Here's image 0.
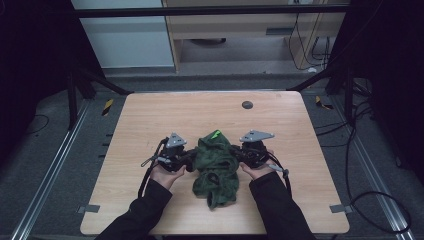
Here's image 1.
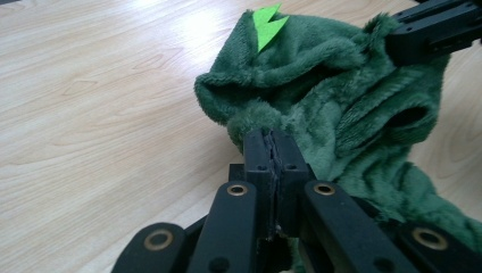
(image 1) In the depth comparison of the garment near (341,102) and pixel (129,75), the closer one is the garment near (341,102).
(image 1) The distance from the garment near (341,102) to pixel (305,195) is 10.2cm.
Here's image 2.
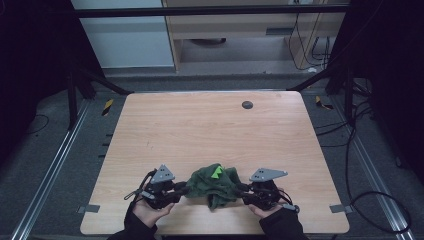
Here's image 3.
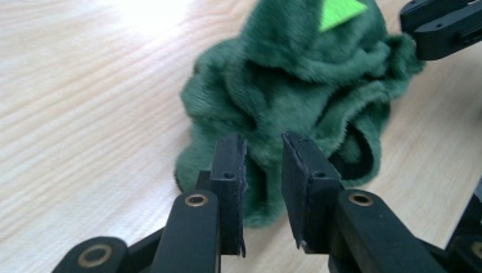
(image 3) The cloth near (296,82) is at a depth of 15.1cm.
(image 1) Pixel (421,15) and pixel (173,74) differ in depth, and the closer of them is pixel (421,15).
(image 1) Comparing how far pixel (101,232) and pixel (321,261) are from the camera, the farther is pixel (101,232).
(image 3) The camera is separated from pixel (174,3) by 26.2cm.
